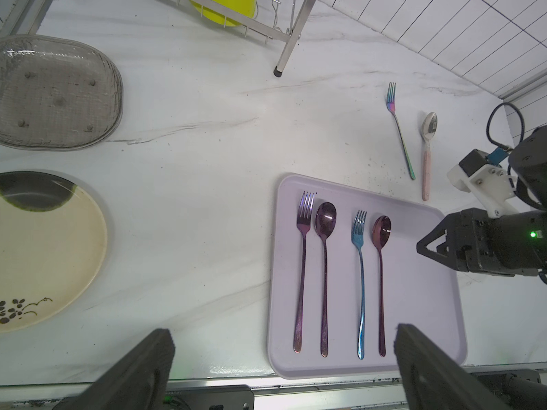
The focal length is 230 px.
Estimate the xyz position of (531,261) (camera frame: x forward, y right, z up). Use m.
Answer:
(0.226, 0.250, -0.051)

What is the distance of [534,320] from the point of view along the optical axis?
1.760 ft

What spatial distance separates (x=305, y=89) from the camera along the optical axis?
443 mm

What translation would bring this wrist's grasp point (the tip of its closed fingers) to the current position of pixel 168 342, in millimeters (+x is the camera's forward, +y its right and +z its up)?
(2, -44, -5)

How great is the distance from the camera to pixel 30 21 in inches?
11.84

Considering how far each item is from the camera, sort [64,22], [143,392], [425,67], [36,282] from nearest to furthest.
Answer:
[143,392], [36,282], [64,22], [425,67]

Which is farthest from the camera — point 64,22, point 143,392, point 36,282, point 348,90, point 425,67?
point 425,67

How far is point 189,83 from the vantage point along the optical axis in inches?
13.99

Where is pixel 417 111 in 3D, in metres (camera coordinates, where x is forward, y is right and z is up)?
(0.563, 0.349, 0.212)

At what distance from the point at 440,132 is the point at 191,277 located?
644 mm

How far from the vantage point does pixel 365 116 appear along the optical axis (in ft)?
1.60

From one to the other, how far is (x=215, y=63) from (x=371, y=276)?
0.43 meters

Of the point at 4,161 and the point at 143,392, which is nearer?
the point at 143,392

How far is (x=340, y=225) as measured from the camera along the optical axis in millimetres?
396

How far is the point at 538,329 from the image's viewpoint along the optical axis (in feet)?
1.75

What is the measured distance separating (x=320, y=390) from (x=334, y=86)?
496 mm

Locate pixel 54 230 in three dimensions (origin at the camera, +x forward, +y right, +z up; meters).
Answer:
(0.248, -0.241, -0.026)

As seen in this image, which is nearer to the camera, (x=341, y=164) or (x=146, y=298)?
(x=146, y=298)

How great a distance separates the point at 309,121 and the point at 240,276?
0.28 meters

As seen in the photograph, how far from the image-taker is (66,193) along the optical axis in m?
0.26

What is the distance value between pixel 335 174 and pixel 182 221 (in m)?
0.27

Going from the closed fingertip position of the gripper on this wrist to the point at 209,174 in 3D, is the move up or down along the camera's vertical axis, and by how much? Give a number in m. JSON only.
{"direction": "up", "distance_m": 0.092}

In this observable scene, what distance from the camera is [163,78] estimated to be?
0.34 metres

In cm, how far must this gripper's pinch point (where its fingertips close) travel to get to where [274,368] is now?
24.4

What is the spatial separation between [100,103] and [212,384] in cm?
35.8

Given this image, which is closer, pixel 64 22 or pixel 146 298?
pixel 146 298

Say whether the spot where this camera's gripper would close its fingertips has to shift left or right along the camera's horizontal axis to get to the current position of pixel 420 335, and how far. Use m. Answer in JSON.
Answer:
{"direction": "right", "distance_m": 0.051}
